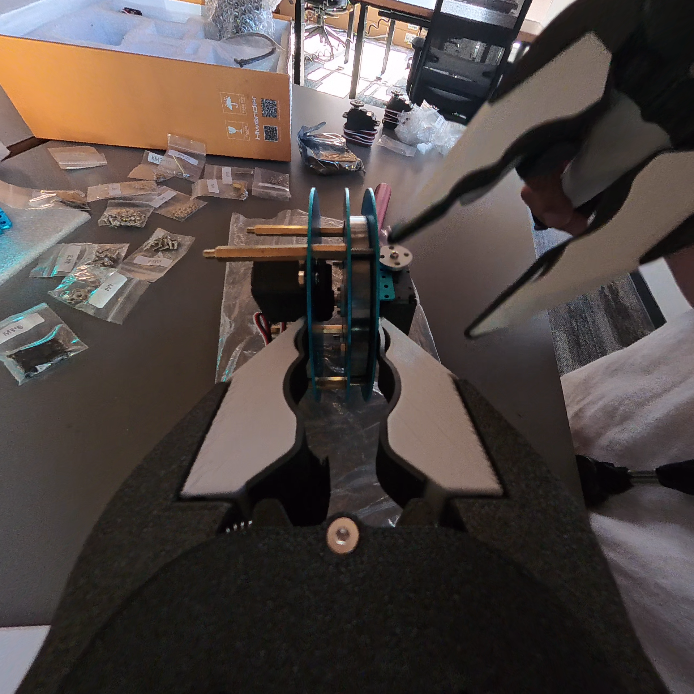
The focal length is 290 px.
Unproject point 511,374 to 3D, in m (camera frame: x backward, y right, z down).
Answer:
(-0.243, 0.137, 0.023)

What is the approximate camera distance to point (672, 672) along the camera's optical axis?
0.429 ft

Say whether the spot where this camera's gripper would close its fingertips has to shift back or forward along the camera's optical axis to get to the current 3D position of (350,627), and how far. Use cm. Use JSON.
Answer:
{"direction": "back", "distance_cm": 11.1}

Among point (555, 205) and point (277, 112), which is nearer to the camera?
point (555, 205)

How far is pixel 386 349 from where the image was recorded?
4.53 inches

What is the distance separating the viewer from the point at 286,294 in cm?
13.2

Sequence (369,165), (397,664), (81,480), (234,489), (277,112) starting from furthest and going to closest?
(369,165)
(277,112)
(81,480)
(234,489)
(397,664)

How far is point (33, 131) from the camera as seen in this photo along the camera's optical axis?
12.80 inches

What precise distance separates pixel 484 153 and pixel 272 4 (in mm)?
571

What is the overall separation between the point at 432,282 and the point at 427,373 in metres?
0.22

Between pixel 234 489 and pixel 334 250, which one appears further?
pixel 334 250

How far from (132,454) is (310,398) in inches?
4.24

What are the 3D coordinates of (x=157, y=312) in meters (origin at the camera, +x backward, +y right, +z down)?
(-0.225, -0.146, -0.027)

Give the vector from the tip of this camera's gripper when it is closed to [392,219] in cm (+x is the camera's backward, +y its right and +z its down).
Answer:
(-19.3, 5.3, -13.7)

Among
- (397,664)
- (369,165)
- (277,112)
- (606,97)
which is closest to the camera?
(397,664)

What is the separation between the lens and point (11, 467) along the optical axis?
157 millimetres

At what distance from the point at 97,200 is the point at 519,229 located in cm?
47.7

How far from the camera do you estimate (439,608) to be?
1.70 inches

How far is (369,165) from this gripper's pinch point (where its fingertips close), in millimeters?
358

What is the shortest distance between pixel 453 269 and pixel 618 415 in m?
0.18

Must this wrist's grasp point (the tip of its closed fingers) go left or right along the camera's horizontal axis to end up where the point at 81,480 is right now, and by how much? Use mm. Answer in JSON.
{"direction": "left", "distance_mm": 144}

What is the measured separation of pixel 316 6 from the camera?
272.6 cm

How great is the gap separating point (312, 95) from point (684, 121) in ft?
1.99

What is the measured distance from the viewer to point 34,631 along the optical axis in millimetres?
125

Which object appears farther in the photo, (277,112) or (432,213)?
(277,112)

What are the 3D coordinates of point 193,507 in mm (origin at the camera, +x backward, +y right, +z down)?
(-59, -31, 33)

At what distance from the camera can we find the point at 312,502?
0.547ft
